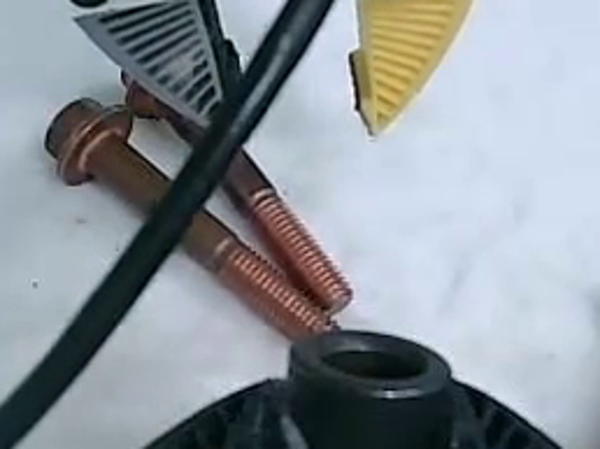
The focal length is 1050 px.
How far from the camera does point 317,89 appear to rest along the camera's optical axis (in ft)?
0.87

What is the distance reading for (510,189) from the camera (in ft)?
0.83

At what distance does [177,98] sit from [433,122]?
0.08 m

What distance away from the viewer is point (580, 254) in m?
0.25

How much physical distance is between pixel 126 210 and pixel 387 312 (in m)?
0.06

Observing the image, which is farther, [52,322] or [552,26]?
[552,26]

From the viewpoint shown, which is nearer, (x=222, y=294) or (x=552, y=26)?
(x=222, y=294)

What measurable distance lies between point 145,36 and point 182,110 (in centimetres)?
2.4

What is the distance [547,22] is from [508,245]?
0.279 feet

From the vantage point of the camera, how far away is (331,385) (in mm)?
121

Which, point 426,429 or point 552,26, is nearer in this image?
point 426,429

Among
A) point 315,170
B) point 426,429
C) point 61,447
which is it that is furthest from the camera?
point 315,170

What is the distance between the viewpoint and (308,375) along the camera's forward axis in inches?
4.89

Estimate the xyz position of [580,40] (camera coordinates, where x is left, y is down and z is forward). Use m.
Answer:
(-0.080, -0.053, 0.295)

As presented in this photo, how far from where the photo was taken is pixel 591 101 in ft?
0.92

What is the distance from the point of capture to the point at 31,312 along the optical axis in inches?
8.38

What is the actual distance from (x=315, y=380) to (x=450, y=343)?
0.346 ft

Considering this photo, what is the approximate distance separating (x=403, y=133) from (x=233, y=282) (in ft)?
0.22

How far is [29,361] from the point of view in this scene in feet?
0.68

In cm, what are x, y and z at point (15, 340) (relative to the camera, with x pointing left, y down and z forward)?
(5.5, 2.3, 20.9)

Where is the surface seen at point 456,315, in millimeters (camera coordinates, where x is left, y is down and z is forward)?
(-35, 20, 229)

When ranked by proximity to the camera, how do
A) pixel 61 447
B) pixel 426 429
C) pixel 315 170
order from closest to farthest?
pixel 426 429, pixel 61 447, pixel 315 170

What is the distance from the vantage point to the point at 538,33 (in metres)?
0.29
